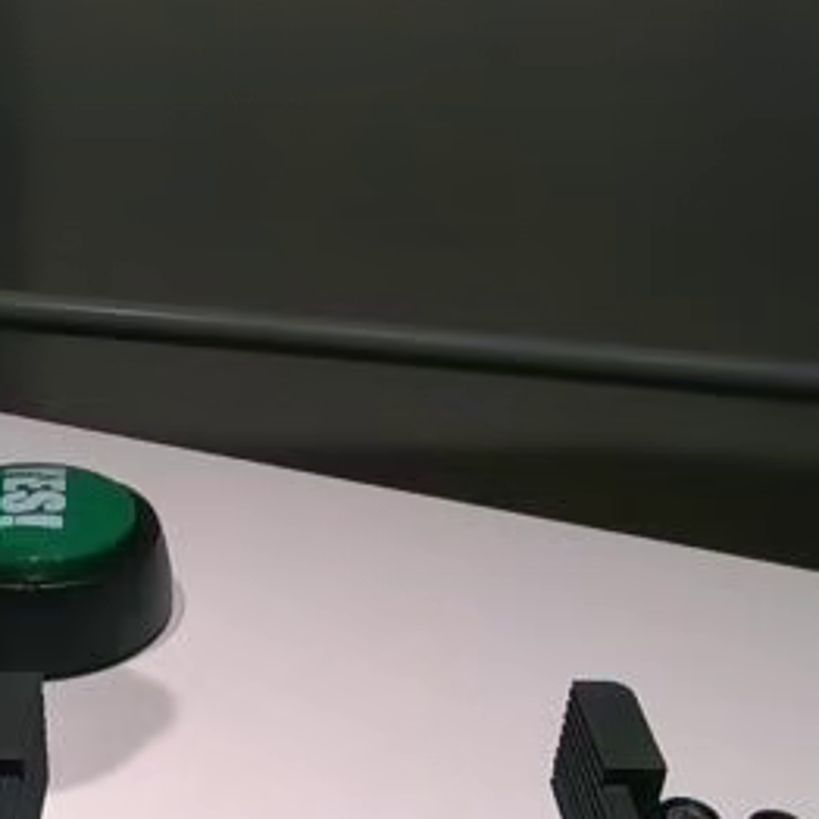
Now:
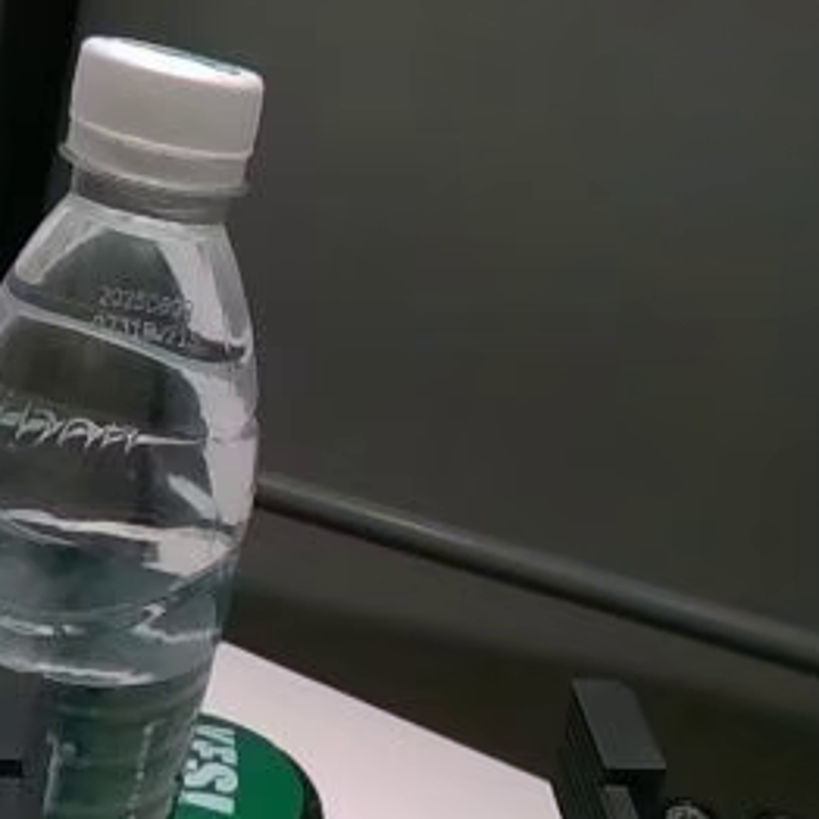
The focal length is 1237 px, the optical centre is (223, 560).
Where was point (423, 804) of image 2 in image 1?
[277, 523]
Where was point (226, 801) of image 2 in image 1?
[55, 518]
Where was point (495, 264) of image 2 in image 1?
[327, 63]
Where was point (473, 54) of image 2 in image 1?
out of view
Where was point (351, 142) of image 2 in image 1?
out of view
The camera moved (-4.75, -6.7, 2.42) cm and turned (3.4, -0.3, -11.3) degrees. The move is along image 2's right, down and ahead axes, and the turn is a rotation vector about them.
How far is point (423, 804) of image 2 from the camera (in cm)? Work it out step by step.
In image 1: (277, 523)
Lens distortion: small
With the camera's turn undone = (277, 523) rotated by (-3.4, 0.3, 11.3) degrees = (282, 608)
Disparity in y = 608 - 804 = -196 px
Pixels from centre = 608 - 560 = 48 px
Depth = (focal length * move down - pixels from centre * move ahead) / disparity = (1237 * (-6.7) - 48 * 2.42) / (-196) = (-8287.9 - 116.16) / (-196) = -8404.06 / (-196) = 42.9 cm
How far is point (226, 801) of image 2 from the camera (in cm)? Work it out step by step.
In image 1: (55, 518)
Lens distortion: small
With the camera's turn undone = (55, 518) rotated by (-3.4, 0.3, 11.3) degrees = (66, 560)
Disparity in y = 560 - 801 = -241 px
Pixels from centre = 560 - 560 = 0 px
Depth = (focal length * move down - pixels from centre * move ahead) / disparity = (1237 * (-6.7) - 0 * 2.42) / (-241) = (-8287.9 - 0) / (-241) = -8287.9 / (-241) = 34.4 cm
